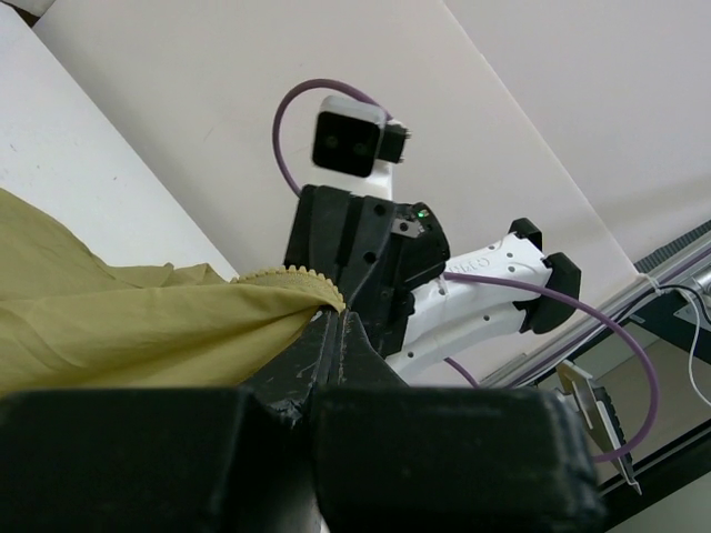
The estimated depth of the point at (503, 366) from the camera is 79.7 cm.
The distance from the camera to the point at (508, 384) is 77.8 cm.
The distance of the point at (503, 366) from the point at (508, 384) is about 3.4 cm.
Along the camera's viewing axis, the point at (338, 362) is 9.6 cm out.
